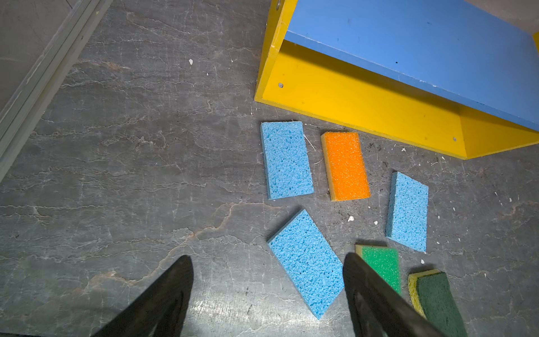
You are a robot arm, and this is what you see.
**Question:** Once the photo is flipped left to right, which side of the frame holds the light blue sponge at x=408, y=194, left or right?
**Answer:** left

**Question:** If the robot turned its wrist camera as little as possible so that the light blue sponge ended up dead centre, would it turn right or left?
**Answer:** right

